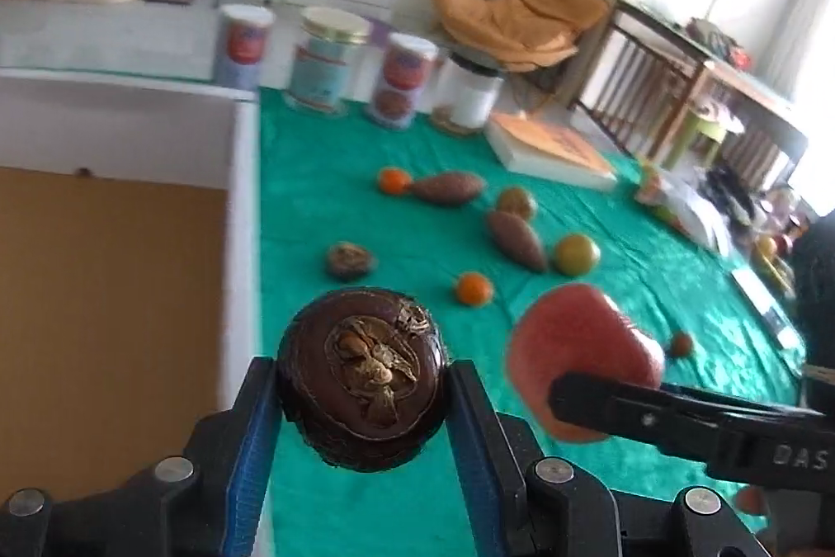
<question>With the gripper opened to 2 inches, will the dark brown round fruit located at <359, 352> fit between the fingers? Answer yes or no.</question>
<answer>yes</answer>
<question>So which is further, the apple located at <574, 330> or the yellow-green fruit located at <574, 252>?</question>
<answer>yellow-green fruit</answer>
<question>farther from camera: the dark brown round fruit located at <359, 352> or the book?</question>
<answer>book</answer>
